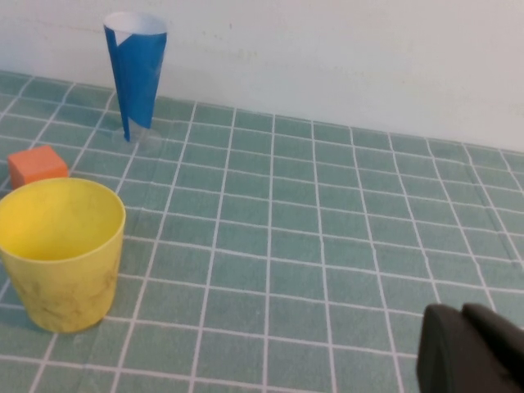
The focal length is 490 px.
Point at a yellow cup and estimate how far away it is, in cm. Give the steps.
Location: (61, 250)
Opposite edges: (63, 176), (63, 332)
Apparent span = 332 - 176 = 156 px
Real span ≈ 9.3 cm
Depth = focal length · real span / apparent span = 490 · 9.3 / 156 = 29.2 cm
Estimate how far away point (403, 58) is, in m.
0.492
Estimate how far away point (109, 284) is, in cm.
29.5
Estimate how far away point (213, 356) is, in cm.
30.6
